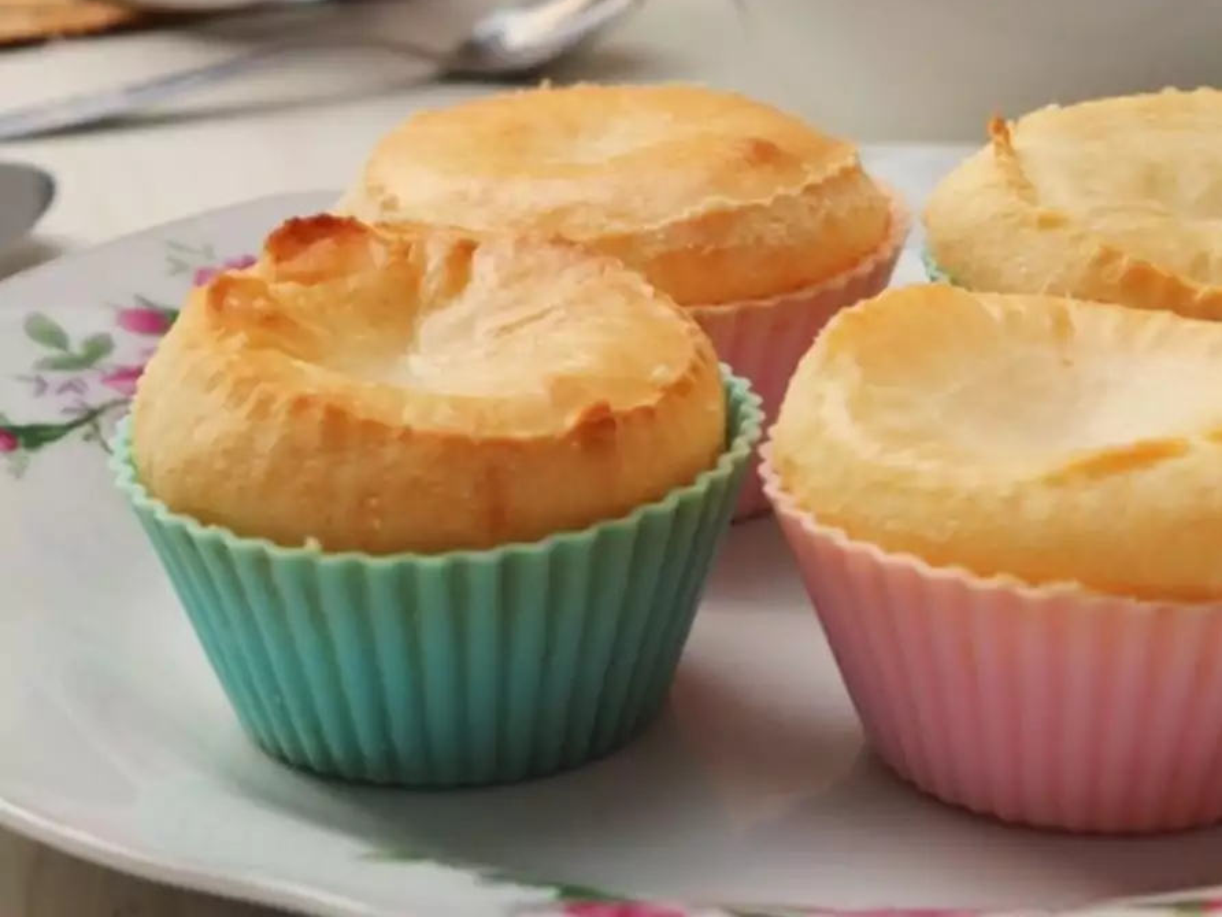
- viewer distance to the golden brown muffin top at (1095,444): 405 millimeters
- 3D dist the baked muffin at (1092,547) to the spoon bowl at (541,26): 273 millimeters
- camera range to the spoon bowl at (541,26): 643 millimeters
